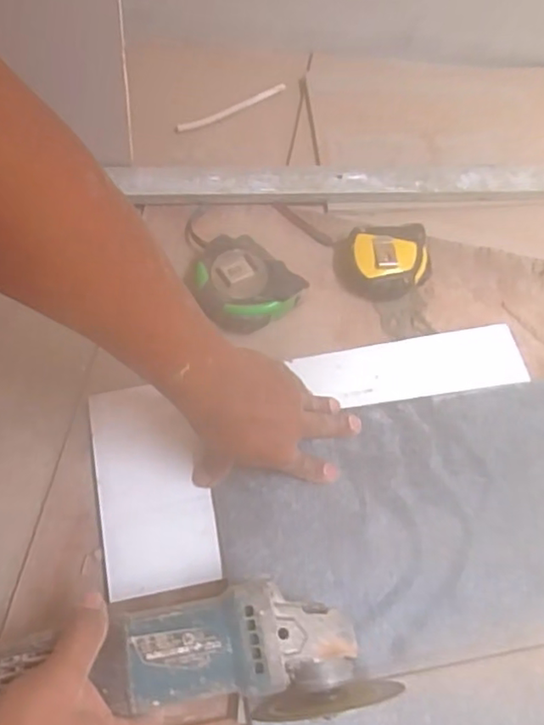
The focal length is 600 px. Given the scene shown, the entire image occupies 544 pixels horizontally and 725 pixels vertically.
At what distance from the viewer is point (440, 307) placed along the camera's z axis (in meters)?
0.60

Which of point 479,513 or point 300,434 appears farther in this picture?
point 479,513

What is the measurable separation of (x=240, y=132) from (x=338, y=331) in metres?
0.27

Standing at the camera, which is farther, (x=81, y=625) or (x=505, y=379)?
(x=505, y=379)

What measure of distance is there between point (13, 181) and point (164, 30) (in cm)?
56.1

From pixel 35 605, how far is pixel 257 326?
0.958 feet

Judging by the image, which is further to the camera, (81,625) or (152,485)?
(152,485)

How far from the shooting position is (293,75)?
68.4cm

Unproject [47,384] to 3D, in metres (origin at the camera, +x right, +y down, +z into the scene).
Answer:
(-0.205, 0.018, 0.532)

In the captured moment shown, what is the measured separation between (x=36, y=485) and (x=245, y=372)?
0.23 m

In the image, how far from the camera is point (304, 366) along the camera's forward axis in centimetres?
55.1

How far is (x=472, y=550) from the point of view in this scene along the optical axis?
500mm

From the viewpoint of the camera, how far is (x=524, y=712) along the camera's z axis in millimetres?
461

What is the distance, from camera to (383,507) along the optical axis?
50.6 cm

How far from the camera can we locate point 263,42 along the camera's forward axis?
27.34 inches

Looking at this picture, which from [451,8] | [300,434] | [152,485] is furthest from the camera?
[451,8]

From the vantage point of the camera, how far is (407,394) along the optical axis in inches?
21.57

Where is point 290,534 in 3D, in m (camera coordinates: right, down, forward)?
(0.013, 0.133, 0.487)

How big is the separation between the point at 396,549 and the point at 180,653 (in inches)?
7.58

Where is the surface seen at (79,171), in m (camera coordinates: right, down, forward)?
(-0.079, -0.079, 0.235)

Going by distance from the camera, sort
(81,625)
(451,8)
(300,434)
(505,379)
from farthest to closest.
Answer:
(451,8)
(505,379)
(300,434)
(81,625)

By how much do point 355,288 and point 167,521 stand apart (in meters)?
0.28

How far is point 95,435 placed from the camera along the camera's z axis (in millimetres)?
504
